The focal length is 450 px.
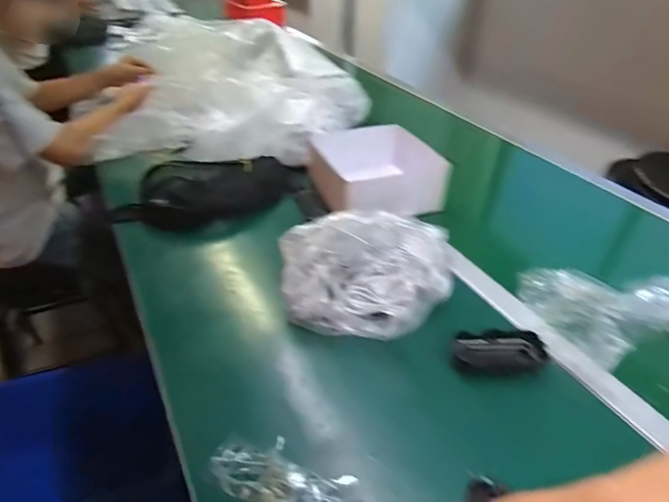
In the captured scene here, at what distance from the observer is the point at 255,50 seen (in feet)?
4.140

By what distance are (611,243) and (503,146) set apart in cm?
73.0

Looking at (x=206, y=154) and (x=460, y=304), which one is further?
(x=206, y=154)

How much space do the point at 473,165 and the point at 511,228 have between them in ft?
1.239

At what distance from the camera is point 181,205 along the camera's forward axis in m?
0.797

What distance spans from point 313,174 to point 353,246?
0.289 m

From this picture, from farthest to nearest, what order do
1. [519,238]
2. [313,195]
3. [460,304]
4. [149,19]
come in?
1. [519,238]
2. [149,19]
3. [313,195]
4. [460,304]

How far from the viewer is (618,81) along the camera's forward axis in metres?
2.186

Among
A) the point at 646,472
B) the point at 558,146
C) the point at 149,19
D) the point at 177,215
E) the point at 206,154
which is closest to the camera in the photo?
the point at 646,472

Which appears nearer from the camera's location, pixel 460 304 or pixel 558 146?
pixel 460 304

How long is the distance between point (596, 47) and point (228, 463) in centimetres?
244.2

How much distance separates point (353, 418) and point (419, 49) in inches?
72.09

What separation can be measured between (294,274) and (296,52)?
2.615 feet

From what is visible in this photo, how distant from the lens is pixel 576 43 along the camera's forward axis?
2.158m

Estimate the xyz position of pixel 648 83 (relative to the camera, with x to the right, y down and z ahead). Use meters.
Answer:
(1.494, -0.796, 2.148)

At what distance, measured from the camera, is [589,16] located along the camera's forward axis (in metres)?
2.059

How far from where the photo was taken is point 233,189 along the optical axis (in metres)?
0.845

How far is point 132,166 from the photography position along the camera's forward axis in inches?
39.84

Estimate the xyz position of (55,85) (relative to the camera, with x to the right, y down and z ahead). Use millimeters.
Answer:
(-776, -462, 1258)

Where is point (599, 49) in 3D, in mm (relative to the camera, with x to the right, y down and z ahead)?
(1251, -951, 2127)

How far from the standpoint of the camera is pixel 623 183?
1.472 m

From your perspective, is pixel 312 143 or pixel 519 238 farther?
pixel 519 238

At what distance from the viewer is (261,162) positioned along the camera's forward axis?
0.906 metres
